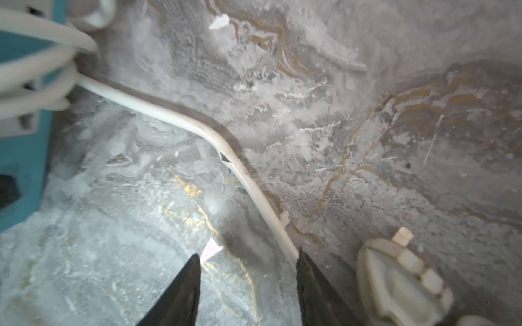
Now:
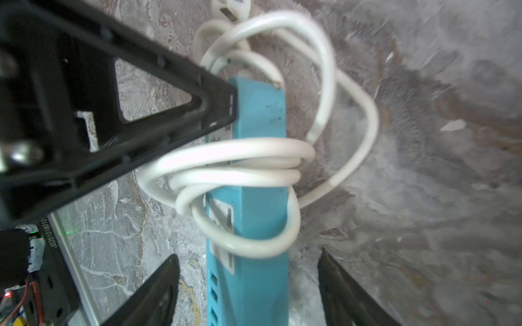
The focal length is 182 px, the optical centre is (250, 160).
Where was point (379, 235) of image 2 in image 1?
[159, 153]
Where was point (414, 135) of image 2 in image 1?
[186, 37]
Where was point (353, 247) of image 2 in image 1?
[137, 170]
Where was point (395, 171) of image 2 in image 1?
[171, 81]
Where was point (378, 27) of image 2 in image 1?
out of view
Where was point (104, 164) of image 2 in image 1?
moved
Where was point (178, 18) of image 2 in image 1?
out of view
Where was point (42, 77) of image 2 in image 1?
moved
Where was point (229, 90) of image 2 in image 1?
moved
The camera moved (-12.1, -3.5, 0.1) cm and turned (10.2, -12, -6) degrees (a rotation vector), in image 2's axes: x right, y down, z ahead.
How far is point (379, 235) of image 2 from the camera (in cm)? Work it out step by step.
In image 1: (159, 153)
Lens distortion: small
With the camera's turn undone = (159, 153) rotated by (-10.2, 12, 6) degrees = (202, 178)
Parallax in x = 202 - 379 = -177 px
Pixels from centre = 202 - 250 = -48 px
Depth = (focal length * move right - pixels from centre * move ahead) / parallax = (182 * (-12.1) - (-48) * 0.1) / (-177) = (-2202.2 - (-4.8)) / (-177) = -2197.4 / (-177) = 12.4 cm
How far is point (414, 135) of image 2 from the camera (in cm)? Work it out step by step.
In image 1: (186, 37)
Lens distortion: small, but non-square pixels can throw off triangulation
Estimated depth ~ 12.5 cm
